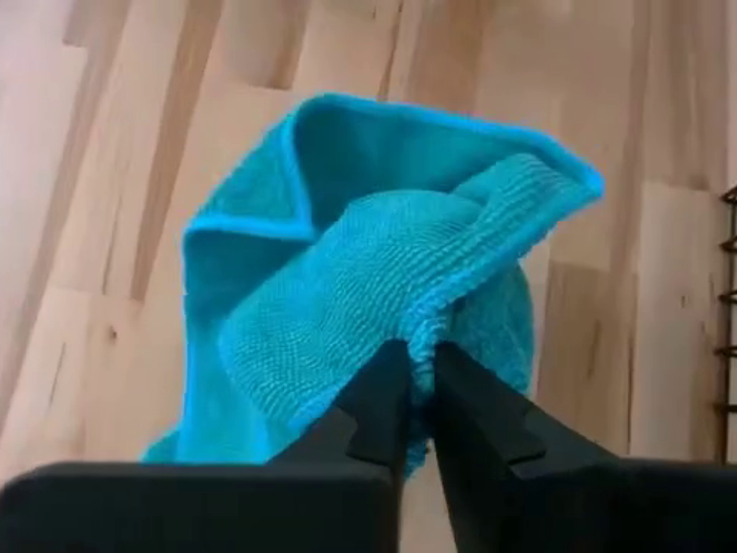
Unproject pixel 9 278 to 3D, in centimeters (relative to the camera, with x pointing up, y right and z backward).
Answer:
(-0.1, -15.5, -21.5)

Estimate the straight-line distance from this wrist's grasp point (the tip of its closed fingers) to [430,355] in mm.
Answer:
14

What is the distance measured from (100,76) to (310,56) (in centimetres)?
10.0

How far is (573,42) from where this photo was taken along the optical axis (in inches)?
10.02

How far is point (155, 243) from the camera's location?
0.730 feet

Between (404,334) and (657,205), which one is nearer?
(404,334)

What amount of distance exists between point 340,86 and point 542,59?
0.105 meters

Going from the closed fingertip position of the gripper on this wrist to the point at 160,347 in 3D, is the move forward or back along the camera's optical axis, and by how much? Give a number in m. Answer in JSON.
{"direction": "forward", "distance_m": 0.105}

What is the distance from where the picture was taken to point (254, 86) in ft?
0.786

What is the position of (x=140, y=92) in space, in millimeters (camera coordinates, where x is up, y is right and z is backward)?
(87, -108, -236)

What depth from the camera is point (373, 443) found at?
6.3 cm

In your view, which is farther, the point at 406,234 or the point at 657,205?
the point at 657,205

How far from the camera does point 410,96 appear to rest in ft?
0.799

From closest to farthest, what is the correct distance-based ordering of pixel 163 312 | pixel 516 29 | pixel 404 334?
pixel 404 334 → pixel 163 312 → pixel 516 29

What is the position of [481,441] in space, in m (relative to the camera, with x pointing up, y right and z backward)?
(-0.023, 0.016, -0.068)

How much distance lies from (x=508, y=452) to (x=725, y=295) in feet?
0.736

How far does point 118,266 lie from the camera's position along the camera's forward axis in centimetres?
21.9

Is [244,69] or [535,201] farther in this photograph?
[244,69]

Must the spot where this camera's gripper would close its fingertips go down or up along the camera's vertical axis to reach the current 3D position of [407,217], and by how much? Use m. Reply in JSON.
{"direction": "up", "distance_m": 0.034}

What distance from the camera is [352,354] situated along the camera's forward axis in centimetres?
10.9

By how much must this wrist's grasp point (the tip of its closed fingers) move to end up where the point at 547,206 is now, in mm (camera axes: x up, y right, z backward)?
(36, 28, -1)

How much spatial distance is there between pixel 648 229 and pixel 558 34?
11.0 cm

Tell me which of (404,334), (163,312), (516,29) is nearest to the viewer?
(404,334)

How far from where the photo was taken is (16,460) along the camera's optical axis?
202 mm

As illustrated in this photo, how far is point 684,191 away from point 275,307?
21.9cm

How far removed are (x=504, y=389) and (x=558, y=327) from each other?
0.159 m

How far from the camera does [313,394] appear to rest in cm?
11.2
